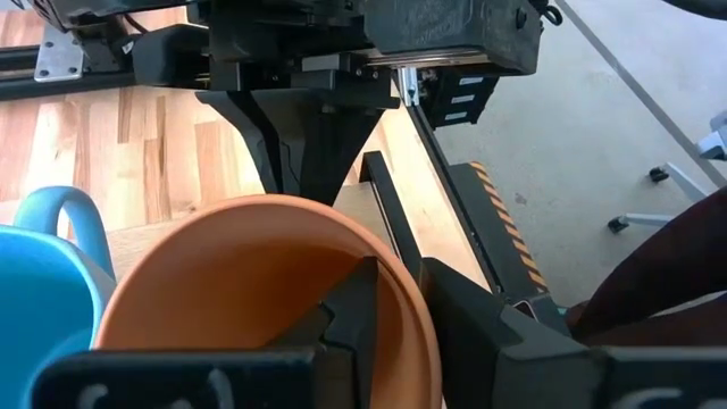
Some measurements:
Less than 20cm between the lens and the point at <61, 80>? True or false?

false

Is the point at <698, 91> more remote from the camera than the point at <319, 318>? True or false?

true

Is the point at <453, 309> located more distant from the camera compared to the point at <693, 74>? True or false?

false

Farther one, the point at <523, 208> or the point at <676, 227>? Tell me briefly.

The point at <523, 208>.

